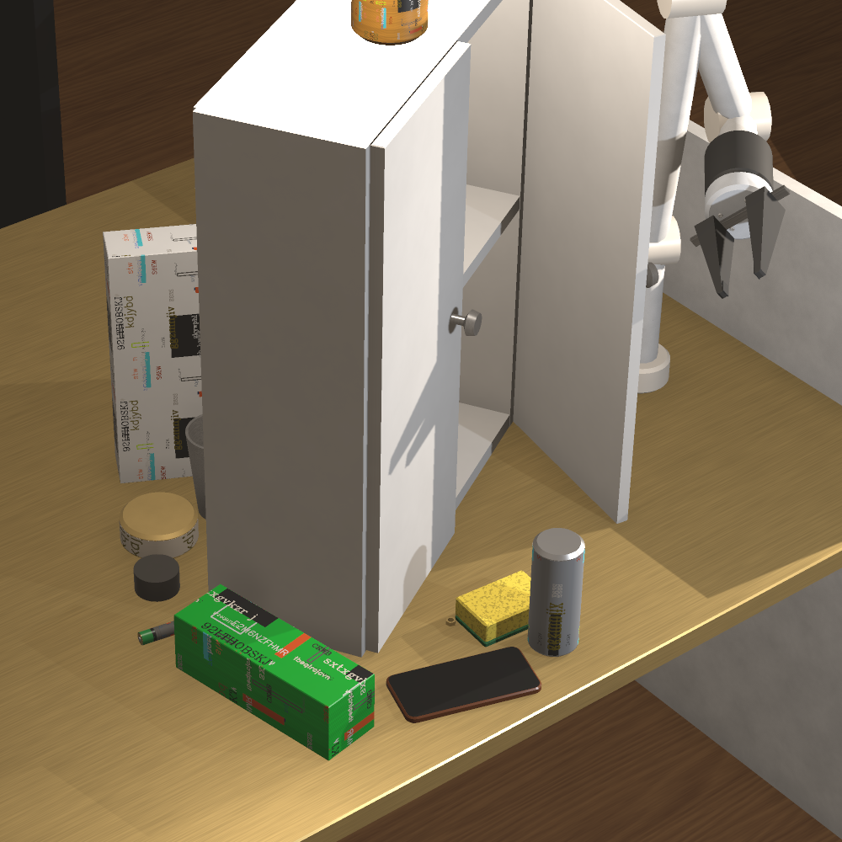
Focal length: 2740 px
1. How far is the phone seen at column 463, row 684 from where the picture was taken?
Measured from the camera, the phone seen at column 463, row 684 is 2.79 m away.
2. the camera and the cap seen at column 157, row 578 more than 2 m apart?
yes
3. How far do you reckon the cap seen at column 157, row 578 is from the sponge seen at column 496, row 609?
The distance of the cap seen at column 157, row 578 from the sponge seen at column 496, row 609 is about 0.36 m.
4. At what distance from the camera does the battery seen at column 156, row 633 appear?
The battery seen at column 156, row 633 appears at a camera distance of 2.84 m.
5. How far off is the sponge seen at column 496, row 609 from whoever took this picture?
In this image, the depth of the sponge seen at column 496, row 609 is roughly 2.86 m.
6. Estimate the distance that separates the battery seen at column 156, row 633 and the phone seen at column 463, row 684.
The direct distance between the battery seen at column 156, row 633 and the phone seen at column 463, row 684 works out to 0.32 m.
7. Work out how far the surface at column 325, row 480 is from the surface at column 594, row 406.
The actual distance between the surface at column 325, row 480 and the surface at column 594, row 406 is close to 0.40 m.
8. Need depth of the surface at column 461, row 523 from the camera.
In this image, the depth of the surface at column 461, row 523 is roughly 3.02 m.
